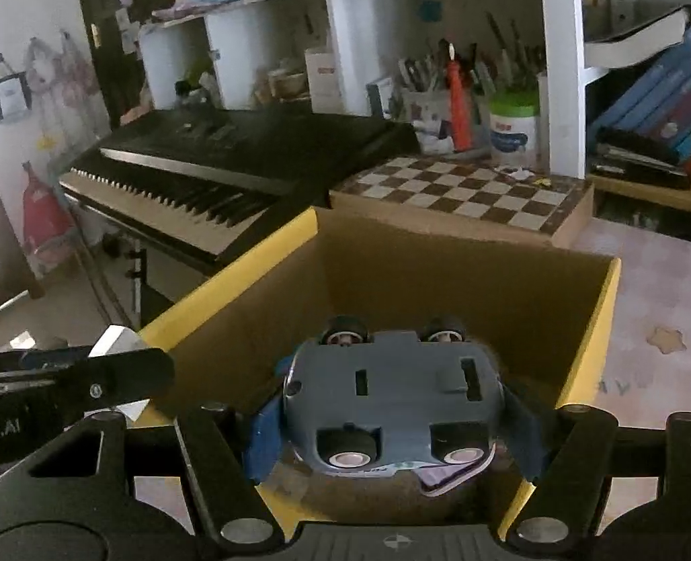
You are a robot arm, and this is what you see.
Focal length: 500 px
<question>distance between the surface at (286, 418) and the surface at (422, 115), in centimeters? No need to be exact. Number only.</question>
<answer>78</answer>
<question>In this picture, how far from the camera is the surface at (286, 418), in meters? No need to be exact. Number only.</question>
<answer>0.12</answer>
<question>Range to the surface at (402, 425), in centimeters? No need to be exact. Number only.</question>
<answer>11</answer>
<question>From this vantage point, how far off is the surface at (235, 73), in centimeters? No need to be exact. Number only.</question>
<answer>108</answer>
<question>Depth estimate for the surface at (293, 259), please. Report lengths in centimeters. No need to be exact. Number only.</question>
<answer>39</answer>
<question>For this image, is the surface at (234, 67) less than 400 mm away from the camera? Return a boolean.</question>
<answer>False</answer>
